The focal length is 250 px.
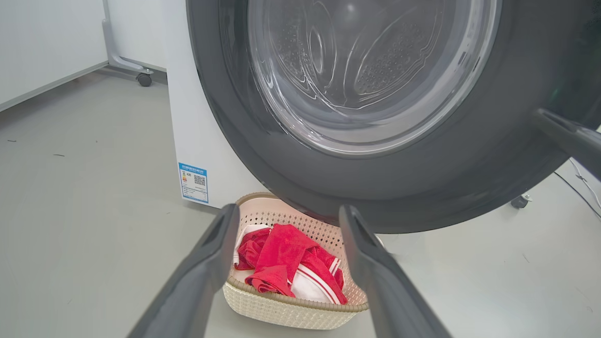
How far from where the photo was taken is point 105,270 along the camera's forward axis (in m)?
0.412

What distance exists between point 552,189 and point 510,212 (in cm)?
46.5

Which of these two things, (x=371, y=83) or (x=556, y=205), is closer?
(x=371, y=83)

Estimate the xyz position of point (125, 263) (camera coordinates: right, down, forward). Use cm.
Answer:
(-31.6, 17.0, 43.0)

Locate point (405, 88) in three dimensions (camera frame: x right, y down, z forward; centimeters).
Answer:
(16.9, -12.9, 41.6)

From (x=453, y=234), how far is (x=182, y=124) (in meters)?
0.772

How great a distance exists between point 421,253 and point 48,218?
829 millimetres

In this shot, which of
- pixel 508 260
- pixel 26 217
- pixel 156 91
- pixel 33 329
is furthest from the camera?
pixel 156 91

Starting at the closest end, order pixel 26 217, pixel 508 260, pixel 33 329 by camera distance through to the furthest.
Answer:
pixel 33 329
pixel 26 217
pixel 508 260

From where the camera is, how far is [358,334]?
0.444m

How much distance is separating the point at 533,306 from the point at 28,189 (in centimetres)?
117.3

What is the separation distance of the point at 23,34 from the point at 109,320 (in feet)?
2.982

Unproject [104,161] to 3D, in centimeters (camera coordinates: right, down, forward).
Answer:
(-48.4, -2.0, 60.6)

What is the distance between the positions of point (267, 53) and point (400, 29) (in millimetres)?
207

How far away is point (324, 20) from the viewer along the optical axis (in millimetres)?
407

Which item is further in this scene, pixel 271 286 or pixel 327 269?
pixel 327 269

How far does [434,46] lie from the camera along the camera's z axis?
0.378 m

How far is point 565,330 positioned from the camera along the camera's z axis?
53.2cm

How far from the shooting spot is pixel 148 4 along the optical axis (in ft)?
3.076

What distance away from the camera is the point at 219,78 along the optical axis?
0.408 m

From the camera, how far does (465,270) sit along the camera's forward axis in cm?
62.7

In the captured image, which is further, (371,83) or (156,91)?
(156,91)

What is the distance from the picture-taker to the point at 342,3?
0.392m
